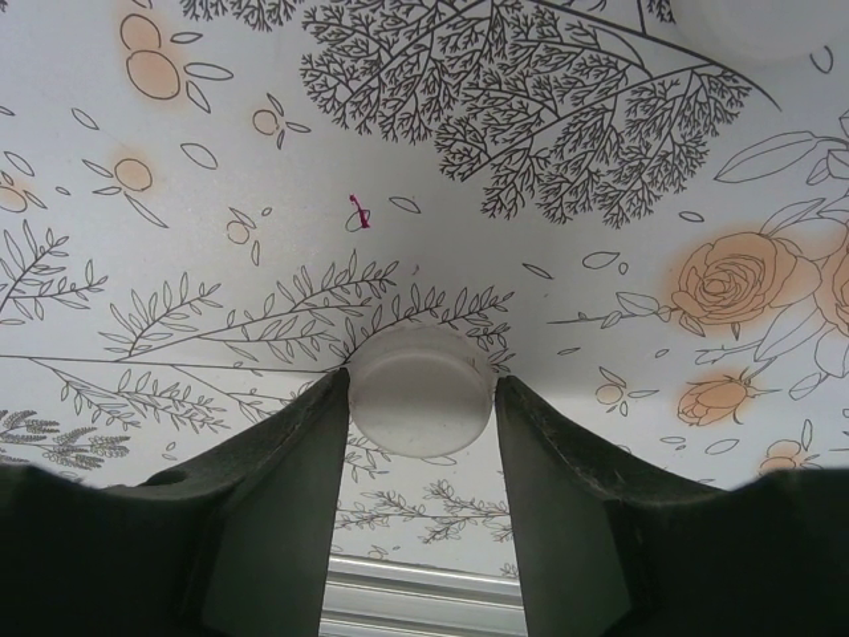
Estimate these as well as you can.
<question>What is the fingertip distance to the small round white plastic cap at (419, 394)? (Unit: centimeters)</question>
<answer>1.3cm</answer>
